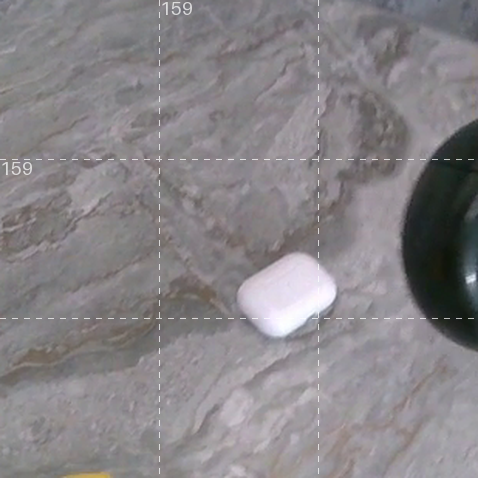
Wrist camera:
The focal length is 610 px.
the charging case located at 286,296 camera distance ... 37.6 cm.
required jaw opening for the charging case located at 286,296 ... 5.9 cm.
